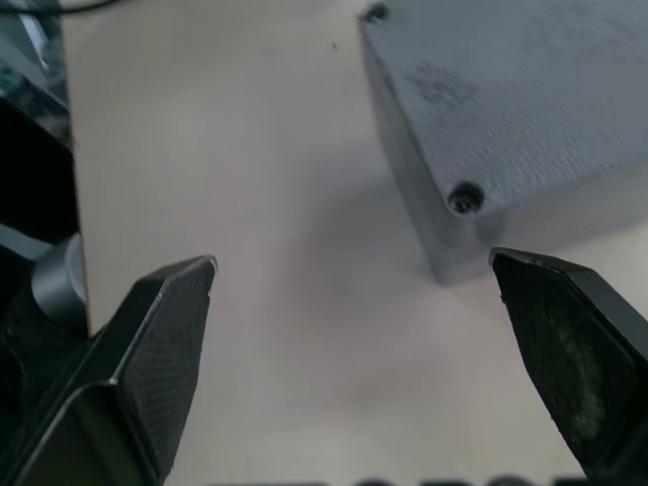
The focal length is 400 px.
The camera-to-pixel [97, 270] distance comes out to 18.4 centimetres.
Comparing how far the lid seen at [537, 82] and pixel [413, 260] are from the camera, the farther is pixel [413, 260].
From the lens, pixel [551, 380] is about 7.6 centimetres away.
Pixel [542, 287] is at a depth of 7.9 centimetres.
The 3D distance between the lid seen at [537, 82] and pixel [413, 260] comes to 7.0 centimetres.
